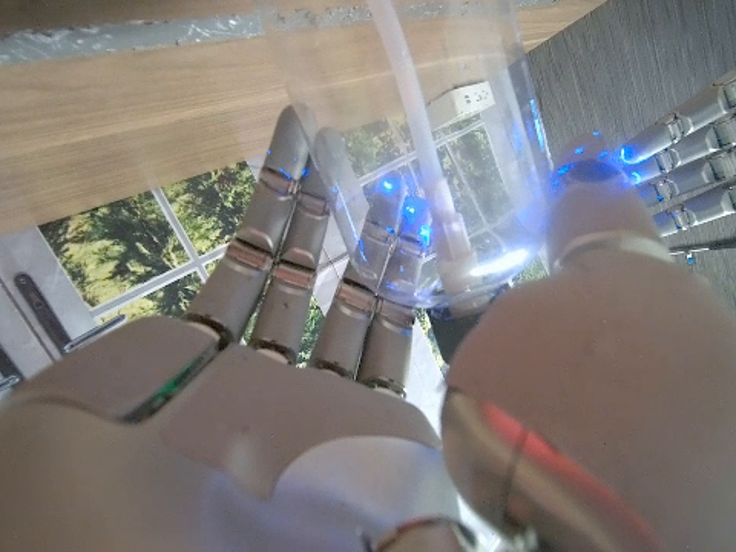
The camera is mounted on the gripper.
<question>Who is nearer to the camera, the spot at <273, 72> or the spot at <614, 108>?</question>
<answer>I'd say the spot at <273, 72>.</answer>
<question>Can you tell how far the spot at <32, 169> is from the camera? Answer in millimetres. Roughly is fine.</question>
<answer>229 mm or so.</answer>
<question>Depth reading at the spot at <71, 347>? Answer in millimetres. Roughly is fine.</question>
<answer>That's 334 mm.</answer>
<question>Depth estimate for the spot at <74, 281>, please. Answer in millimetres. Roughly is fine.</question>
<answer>Maybe 341 mm.</answer>
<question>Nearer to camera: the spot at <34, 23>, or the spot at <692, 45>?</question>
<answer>The spot at <34, 23>, I think.</answer>
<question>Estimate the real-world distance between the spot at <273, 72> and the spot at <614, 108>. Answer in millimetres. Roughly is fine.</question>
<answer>Close to 1419 mm.</answer>
